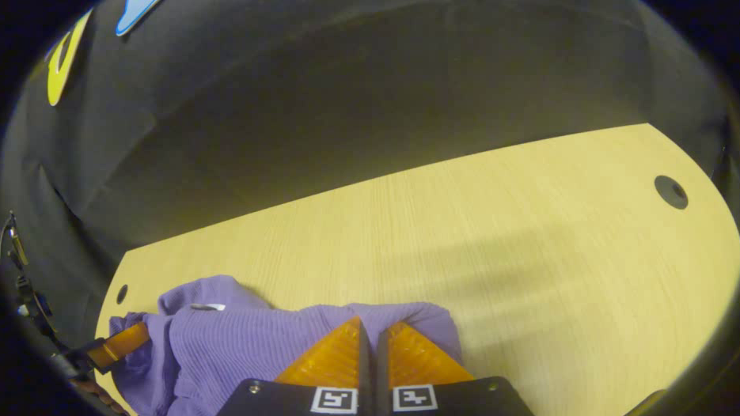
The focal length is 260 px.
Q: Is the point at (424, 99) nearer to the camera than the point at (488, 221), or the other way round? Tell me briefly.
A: The closer one is the point at (488, 221).
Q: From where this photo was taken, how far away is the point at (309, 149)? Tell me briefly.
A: It's roughly 286 mm from the lens.
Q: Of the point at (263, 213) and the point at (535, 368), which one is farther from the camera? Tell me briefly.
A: The point at (263, 213) sits farther back.
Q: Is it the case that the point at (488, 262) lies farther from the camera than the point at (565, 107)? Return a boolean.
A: False
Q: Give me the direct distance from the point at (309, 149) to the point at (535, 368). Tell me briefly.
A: It comes to 317 mm.
